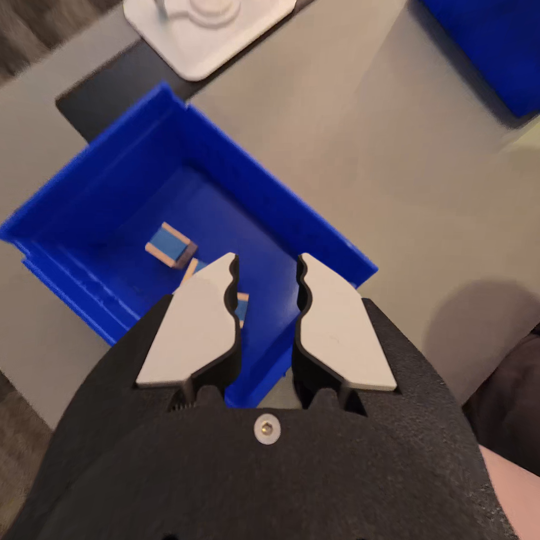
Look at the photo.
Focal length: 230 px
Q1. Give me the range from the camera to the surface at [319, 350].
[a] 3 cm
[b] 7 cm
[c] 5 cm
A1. b

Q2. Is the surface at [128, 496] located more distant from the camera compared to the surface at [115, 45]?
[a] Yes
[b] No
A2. b

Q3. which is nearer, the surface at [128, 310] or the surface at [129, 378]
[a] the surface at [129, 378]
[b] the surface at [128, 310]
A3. a

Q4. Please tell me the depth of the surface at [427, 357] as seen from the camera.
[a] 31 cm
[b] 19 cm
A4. a

